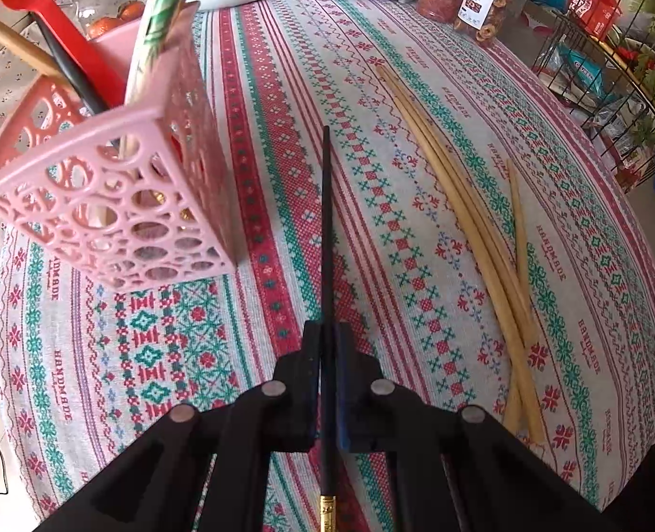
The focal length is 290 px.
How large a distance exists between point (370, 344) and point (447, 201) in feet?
0.304

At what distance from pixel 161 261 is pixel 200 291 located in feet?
0.092

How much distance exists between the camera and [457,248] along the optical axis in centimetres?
14.7

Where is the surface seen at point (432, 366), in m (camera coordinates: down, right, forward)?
(0.046, 0.048, 0.124)

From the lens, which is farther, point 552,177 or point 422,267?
point 552,177

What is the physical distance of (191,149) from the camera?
0.254ft

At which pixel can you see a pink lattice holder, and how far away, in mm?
(115, 205), 66 mm

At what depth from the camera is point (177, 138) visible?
6.2cm

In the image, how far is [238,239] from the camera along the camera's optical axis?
0.140 metres

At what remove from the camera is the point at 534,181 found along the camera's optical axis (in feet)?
0.566

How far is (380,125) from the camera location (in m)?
0.175

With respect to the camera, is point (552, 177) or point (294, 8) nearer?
point (552, 177)

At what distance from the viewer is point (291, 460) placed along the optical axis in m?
0.105

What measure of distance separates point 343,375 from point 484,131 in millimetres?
205

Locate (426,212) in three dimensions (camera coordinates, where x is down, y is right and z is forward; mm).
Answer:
(-29, 54, 153)

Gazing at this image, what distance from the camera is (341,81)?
0.622 feet

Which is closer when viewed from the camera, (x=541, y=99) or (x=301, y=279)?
(x=301, y=279)

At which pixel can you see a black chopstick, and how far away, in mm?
[326, 243], 139 mm

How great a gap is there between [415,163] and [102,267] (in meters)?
0.174
